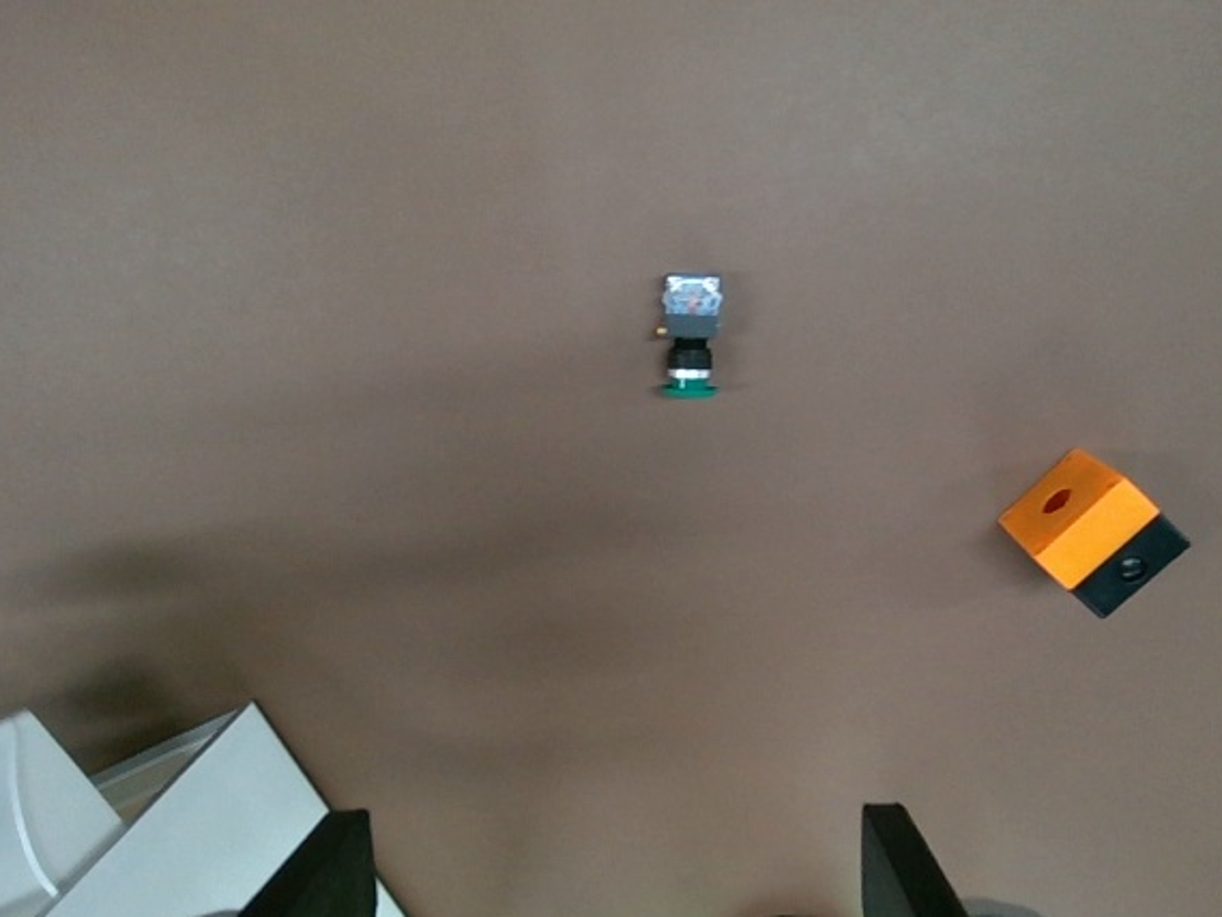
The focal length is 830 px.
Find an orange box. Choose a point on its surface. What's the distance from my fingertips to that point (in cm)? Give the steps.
Where the fingertips would meet: at (618, 821), depth ≈ 16.4 cm
Orange box: at (1085, 510), depth ≈ 50.5 cm
Ahead = object depth - fingertip depth = 50.5 - 16.4 = 34.1 cm
Right of the fingertips ≈ 26.2 cm
Down from the fingertips ≈ -6.5 cm
Total distance = √(ahead² + right² + down²) = √(34.1² + 26.2² + (-6.5)²) = 43.5 cm
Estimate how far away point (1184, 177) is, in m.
0.505
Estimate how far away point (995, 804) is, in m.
0.663
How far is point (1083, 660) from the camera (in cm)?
61.8
